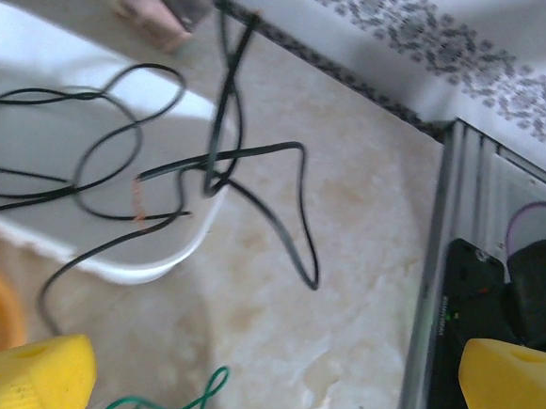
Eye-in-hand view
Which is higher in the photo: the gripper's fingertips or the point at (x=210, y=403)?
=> In the photo, the gripper's fingertips appear higher than the point at (x=210, y=403).
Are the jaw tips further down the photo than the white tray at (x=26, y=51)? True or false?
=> True.
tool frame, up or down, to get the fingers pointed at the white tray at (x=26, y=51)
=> Move the gripper up.
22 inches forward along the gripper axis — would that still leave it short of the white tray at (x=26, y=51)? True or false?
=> False.
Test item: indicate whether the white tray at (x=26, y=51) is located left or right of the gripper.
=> That's left.
